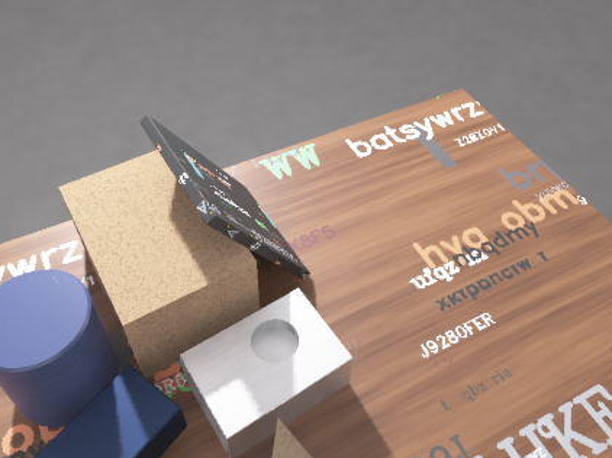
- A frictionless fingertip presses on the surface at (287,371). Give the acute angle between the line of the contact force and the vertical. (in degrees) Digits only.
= 0
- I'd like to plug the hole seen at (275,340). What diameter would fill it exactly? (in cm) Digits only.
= 2.6
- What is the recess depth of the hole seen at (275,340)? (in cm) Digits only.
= 0.9
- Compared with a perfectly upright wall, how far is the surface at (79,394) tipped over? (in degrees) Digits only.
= 0
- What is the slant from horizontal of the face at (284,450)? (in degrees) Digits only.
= 70
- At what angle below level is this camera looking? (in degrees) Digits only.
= 51
